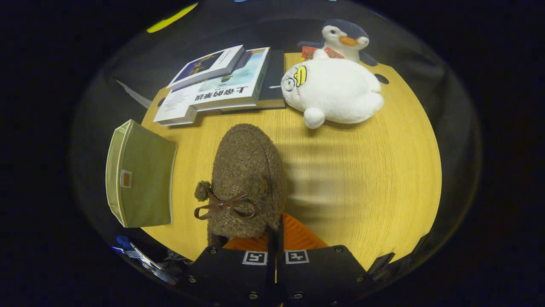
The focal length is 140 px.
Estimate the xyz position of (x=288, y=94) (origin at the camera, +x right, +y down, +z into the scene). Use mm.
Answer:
(24, -146, 246)

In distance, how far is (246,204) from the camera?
0.10 meters

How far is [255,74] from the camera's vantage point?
0.26 metres

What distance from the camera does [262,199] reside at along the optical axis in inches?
4.18

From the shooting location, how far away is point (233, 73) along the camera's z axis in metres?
0.27

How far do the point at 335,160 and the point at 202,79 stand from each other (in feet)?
1.33

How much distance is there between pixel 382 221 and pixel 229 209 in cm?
29.7

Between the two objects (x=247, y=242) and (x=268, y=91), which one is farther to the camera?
(x=268, y=91)

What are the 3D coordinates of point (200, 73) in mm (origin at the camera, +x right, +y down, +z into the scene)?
(-202, -262, 261)

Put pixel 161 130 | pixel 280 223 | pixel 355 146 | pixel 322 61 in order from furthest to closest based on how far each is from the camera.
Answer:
pixel 161 130
pixel 355 146
pixel 322 61
pixel 280 223

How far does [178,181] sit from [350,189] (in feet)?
1.33

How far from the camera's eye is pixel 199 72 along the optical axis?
26.4cm

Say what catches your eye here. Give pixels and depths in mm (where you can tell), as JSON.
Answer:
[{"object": "penguin plush", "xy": [347, 40]}, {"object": "table", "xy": [383, 170], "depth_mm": 230}]

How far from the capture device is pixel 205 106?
276mm

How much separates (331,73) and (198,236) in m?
0.49

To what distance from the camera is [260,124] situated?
305 millimetres

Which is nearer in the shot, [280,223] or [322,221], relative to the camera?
[280,223]

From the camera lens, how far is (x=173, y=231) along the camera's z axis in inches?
10.68
